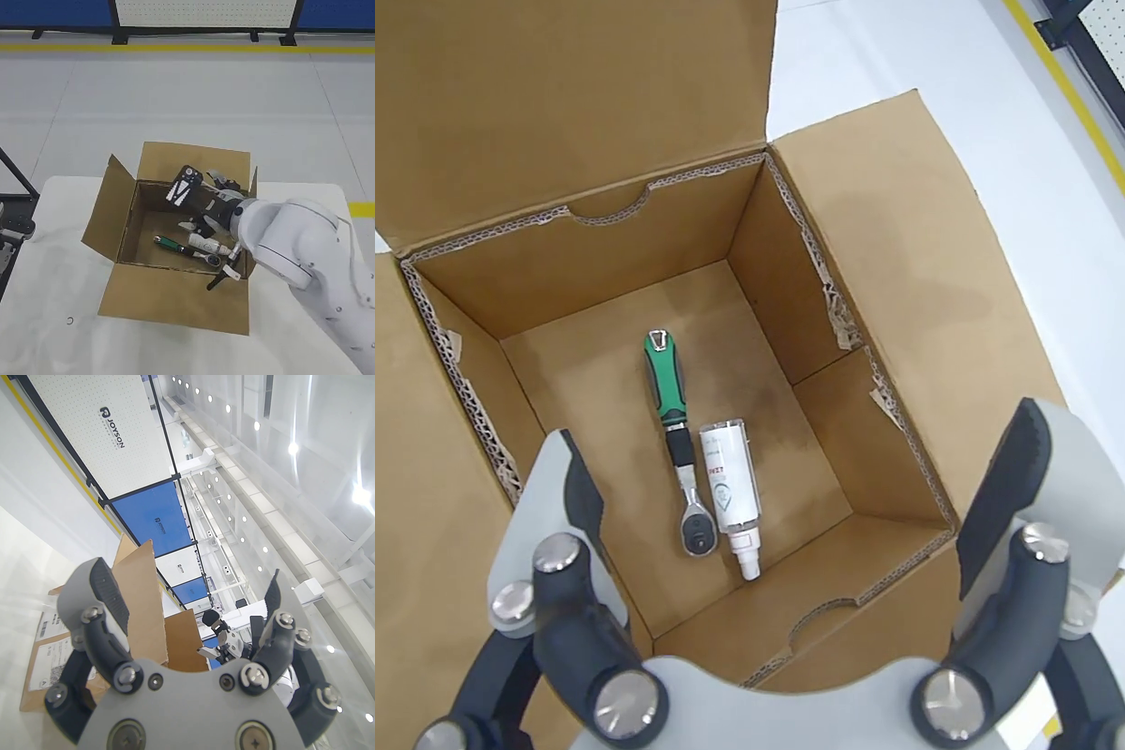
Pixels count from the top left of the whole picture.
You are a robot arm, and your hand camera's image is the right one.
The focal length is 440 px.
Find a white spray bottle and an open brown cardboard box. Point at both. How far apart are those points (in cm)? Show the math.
White spray bottle: at (729, 486), depth ≈ 36.1 cm
Open brown cardboard box: at (588, 281), depth ≈ 34.5 cm
Difference in the image plane ≈ 19.9 cm
Depth difference = 36.1 - 34.5 = 1.6 cm
Total distance = √(difference in the image plane² + depth difference²) = √(19.9² + 1.6²) = 20.0 cm
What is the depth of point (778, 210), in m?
0.32
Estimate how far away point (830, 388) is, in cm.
37.0
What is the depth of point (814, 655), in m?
0.25
